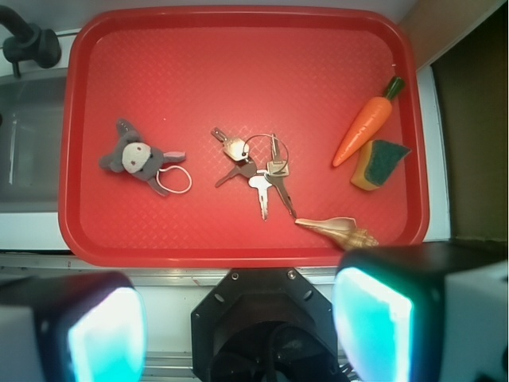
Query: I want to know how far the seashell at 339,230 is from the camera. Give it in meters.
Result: 0.280 meters.
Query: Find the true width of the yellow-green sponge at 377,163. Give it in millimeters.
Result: 42 millimeters.
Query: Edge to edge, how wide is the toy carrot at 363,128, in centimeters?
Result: 2.8 centimeters.
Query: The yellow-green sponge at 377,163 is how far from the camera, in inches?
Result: 11.1 inches.
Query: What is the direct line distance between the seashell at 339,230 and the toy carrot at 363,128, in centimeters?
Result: 11.6 centimeters.
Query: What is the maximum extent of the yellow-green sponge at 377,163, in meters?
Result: 0.061 meters.
